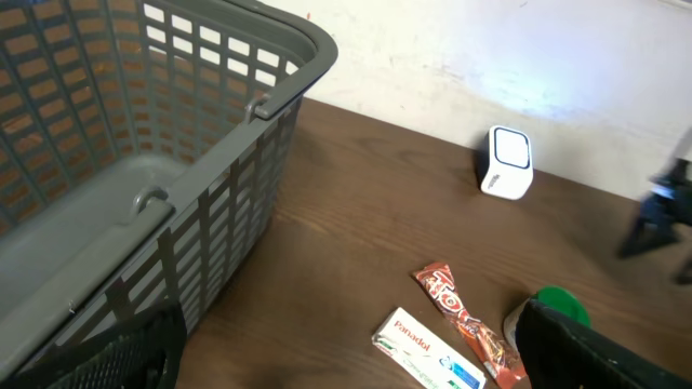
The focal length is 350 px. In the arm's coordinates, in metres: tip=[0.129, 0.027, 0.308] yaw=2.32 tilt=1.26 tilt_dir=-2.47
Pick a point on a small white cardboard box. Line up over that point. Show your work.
Small white cardboard box: pixel (430, 361)
Where the gripper would land: below the picture
Offset right in the picture ~ 0.168 m
Offset up in the picture ~ 0.107 m
Picture right, in the arm's axes = (cos(yaw), sin(yaw)) = (cos(2.32), sin(2.32)) = (-0.681, 0.732)
Picture up, in the arm's axes = (-sin(yaw), cos(yaw)) = (-0.732, -0.681)
Move = offset right * picture right + offset up * picture up = 0.168 * (-0.681, 0.732) + 0.107 * (-0.732, -0.681) = (-0.193, 0.050) m
Target = tip + move = (0.129, 0.027) + (-0.193, 0.050) = (-0.064, 0.077) m
Distance to move = sqrt((-0.193)**2 + 0.050**2) = 0.199 m
Already lined up (within 0.02 m)? 0.199 >= 0.02, so no
